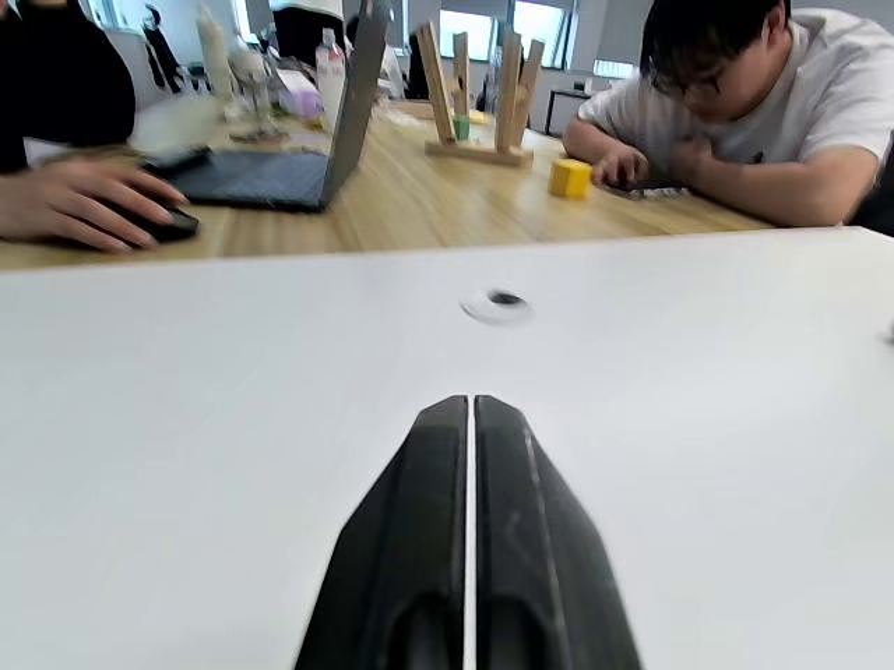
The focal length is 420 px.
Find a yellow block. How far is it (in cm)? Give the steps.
Pixel: (569, 182)
Opposite edges: (551, 176), (588, 181)
Apparent size = sqrt((588 - 551)**2 + (181 - 176)**2) = 37 px
Real size ~ 6.0 cm
Distance = focal length * real size / apparent size = 420 * 6.0 / 37 = 68.1 cm
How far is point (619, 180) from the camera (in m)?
0.758
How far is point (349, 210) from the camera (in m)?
0.529
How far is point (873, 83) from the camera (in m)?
0.602
